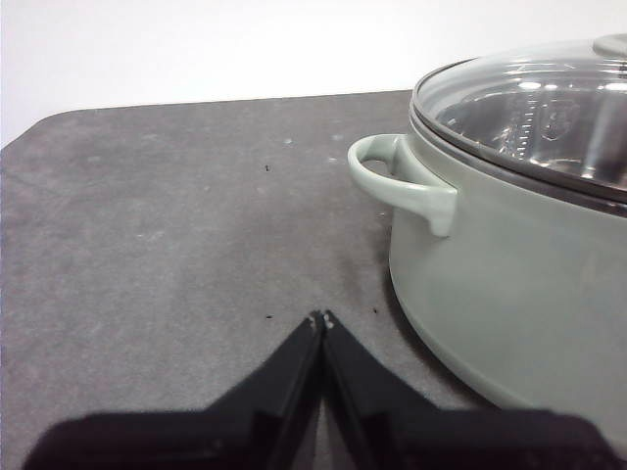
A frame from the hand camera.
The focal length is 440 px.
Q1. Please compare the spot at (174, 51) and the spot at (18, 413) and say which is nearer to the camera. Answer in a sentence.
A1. Of the spot at (18, 413) and the spot at (174, 51), the one nearer the lens is the spot at (18, 413).

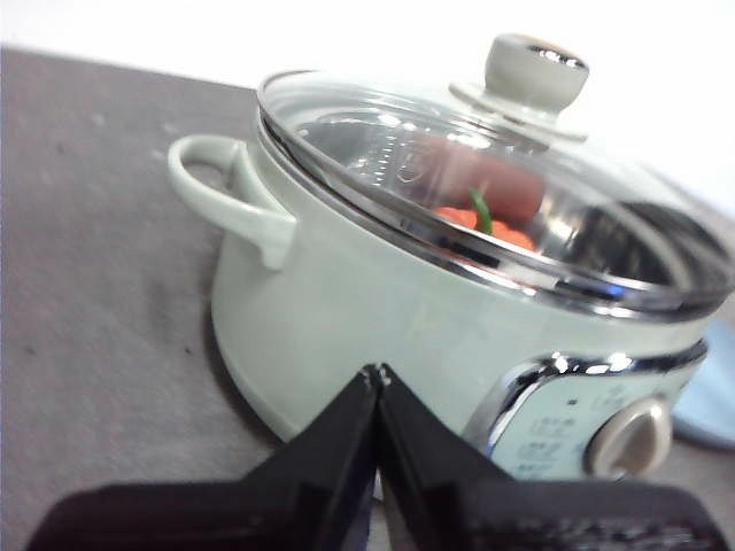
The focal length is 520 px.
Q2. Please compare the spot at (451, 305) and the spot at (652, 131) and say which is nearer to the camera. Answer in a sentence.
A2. Of the spot at (652, 131) and the spot at (451, 305), the one nearer the lens is the spot at (451, 305).

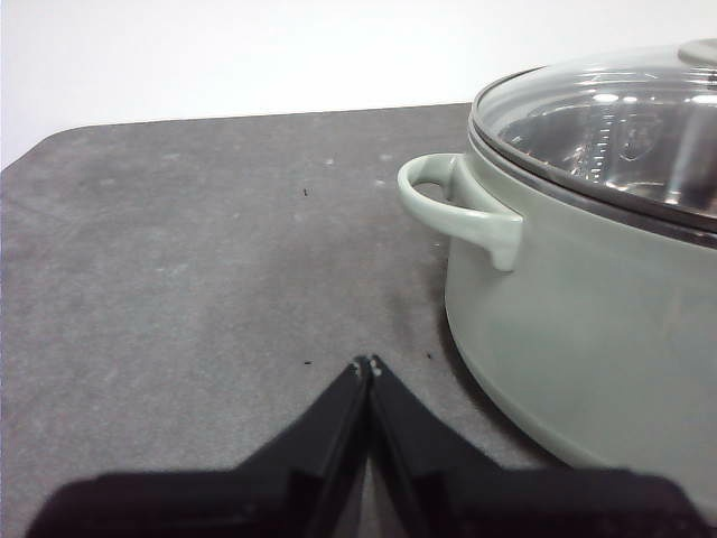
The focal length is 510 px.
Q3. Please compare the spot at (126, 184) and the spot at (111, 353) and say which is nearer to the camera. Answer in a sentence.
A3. Of the spot at (111, 353) and the spot at (126, 184), the one nearer the lens is the spot at (111, 353).

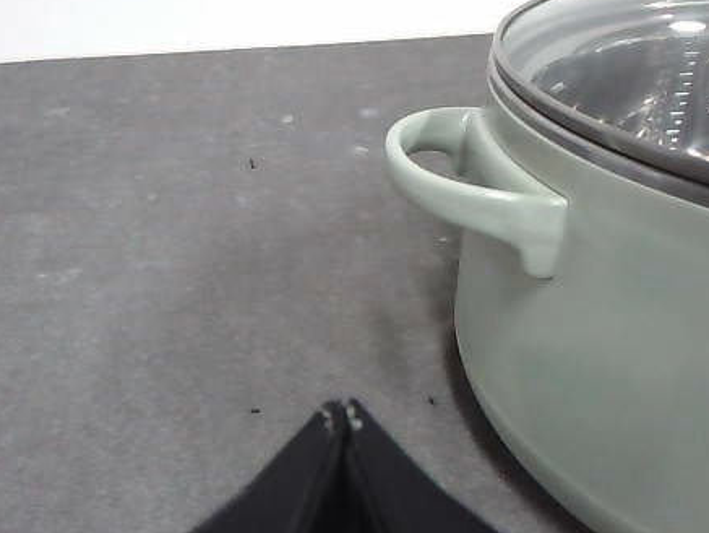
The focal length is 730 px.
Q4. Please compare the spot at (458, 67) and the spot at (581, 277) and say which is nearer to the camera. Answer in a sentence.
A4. Of the spot at (581, 277) and the spot at (458, 67), the one nearer the lens is the spot at (581, 277).

